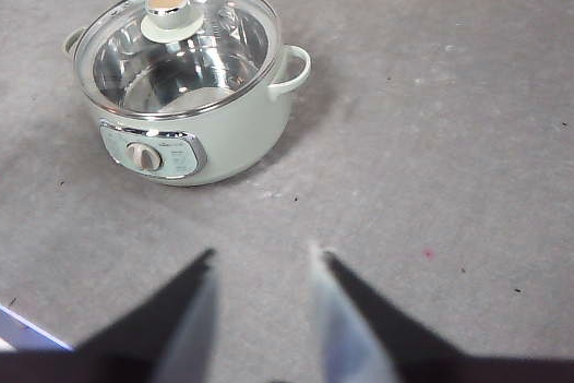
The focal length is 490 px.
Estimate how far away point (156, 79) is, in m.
0.641
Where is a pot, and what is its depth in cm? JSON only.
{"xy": [231, 138], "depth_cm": 52.7}
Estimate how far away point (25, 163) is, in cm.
64.3
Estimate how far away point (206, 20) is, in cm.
60.0
